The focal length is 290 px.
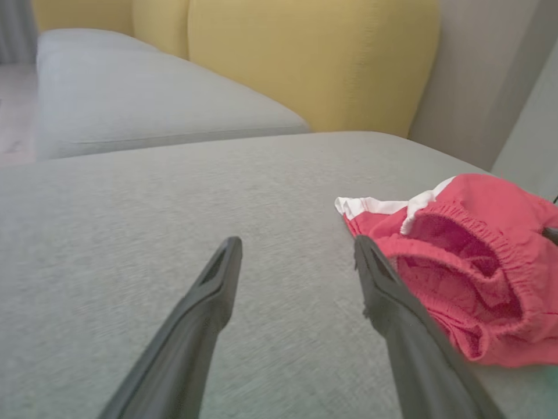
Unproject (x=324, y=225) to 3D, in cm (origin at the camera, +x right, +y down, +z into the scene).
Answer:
(3.9, 1.4, 24.3)

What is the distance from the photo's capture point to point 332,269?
0.20m

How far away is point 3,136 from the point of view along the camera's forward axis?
1.25 metres

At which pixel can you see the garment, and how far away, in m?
[482,273], 0.169 m

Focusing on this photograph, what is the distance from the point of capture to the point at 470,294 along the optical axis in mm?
171

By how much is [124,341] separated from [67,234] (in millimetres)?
102

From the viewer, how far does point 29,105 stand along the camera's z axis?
1654 millimetres

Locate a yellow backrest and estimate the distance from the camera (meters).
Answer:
(301,57), 0.764 meters

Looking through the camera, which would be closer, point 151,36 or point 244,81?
point 244,81

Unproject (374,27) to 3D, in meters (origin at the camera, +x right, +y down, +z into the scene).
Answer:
(0.209, -0.398, 0.617)

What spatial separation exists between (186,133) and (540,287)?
55.0 centimetres

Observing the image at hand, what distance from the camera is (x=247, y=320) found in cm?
16.0

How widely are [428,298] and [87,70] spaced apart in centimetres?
97.4

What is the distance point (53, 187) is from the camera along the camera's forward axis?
9.92 inches

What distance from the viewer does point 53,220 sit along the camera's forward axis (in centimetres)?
21.1

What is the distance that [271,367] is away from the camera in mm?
141

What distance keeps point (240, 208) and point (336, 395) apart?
0.16 m

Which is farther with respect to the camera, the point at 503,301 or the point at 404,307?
the point at 503,301

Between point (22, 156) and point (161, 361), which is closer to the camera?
point (161, 361)
